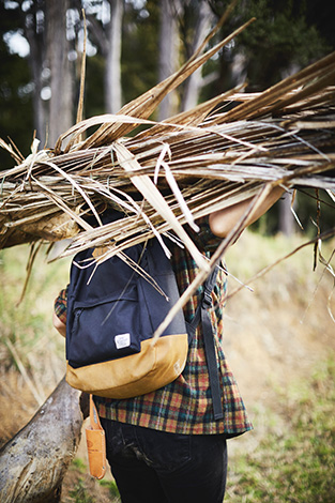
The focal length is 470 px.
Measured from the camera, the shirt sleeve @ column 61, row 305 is 148 cm away.
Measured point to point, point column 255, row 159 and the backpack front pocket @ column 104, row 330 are 58 cm apart.
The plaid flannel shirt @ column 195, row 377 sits 131 cm from the camera.
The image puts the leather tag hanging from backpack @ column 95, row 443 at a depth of 139 cm.
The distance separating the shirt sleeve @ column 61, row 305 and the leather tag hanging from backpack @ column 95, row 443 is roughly 43 cm.
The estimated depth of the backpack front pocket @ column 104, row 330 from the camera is 123 cm.
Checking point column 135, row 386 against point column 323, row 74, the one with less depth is point column 323, row 74.
